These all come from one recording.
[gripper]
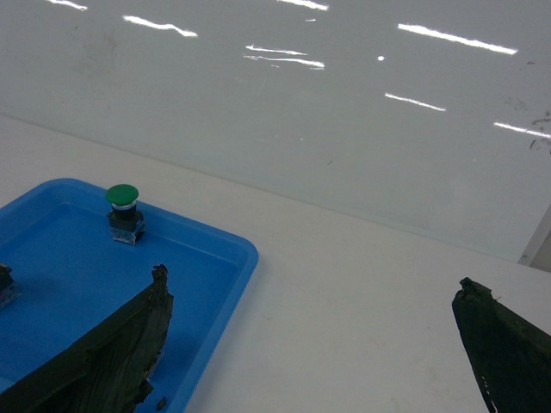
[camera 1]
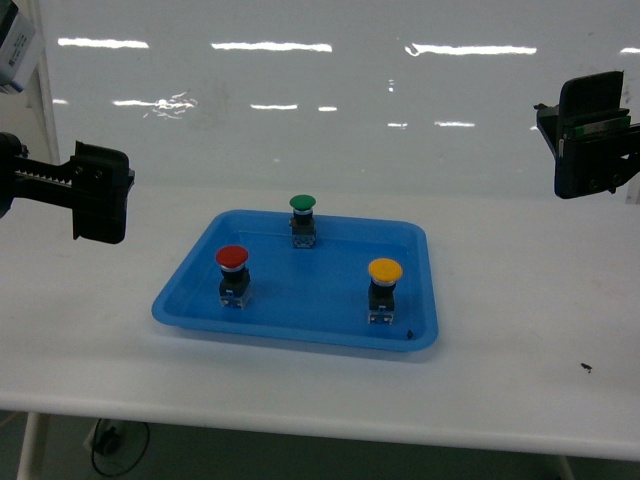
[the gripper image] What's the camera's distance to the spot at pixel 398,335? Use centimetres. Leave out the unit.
42.5
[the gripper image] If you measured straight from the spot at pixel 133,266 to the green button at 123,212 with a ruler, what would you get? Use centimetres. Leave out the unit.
6.9
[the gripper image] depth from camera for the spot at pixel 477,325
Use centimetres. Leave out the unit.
9.0
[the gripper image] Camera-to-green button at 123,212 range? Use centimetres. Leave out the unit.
42.2
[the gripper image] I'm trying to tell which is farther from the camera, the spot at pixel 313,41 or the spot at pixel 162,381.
spot at pixel 313,41
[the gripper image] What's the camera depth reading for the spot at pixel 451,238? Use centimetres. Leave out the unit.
59.8
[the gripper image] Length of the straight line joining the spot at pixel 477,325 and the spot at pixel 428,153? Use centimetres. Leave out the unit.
52.0
